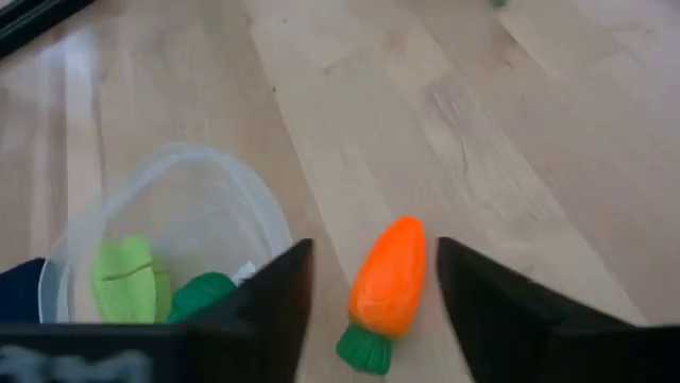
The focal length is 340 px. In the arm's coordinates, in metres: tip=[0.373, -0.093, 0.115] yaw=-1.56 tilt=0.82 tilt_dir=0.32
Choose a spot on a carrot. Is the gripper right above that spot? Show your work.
Carrot: pixel (388, 279)
Spot straight below the gripper: (412, 289)
Gap right in the picture ≈ -0.012 m
Gap up in the picture ≈ 0.005 m
Picture right, in the arm's axes = (cos(yaw), sin(yaw)) = (cos(-1.56), sin(-1.56)) = (0.011, -1.000)
Picture up, in the arm's axes = (-sin(yaw), cos(yaw)) = (1.000, 0.011)
Move = gap right * picture right + gap up * picture up = -0.012 * (0.011, -1.000) + 0.005 * (1.000, 0.011) = (0.005, 0.012) m
New position = tip + move = (0.373, -0.093) + (0.005, 0.012) = (0.378, -0.081) m
Length of the move = sqrt(0.005^2 + 0.012^2) = 0.013 m
Lined up (within 0.02 m)? 0.013 < 0.02, so yes
